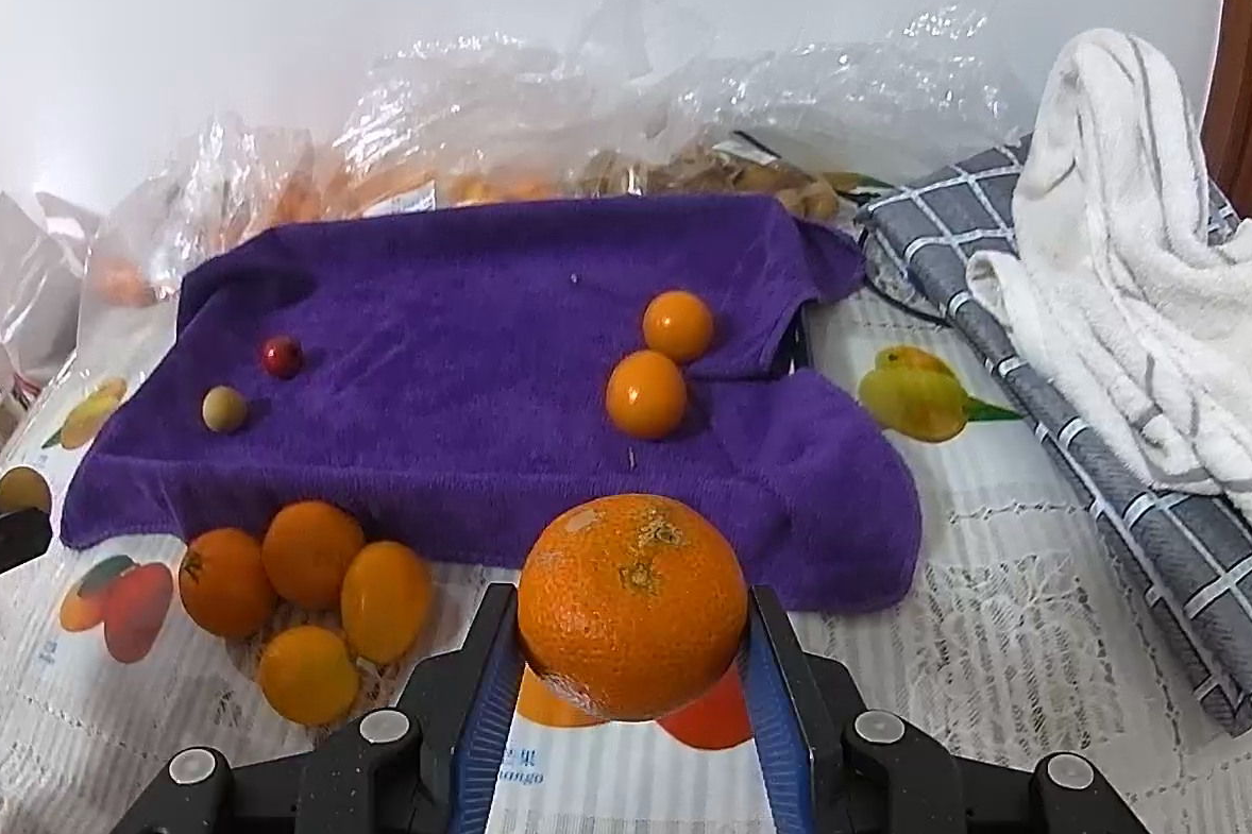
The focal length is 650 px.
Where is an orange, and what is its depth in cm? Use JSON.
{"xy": [632, 597], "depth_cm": 10.0}
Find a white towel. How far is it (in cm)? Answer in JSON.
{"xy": [1170, 339], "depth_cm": 19.1}
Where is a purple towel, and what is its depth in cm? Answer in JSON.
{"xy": [444, 410], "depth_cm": 28.6}
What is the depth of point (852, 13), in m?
0.359
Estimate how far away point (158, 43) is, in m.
0.381
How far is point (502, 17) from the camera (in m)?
0.385
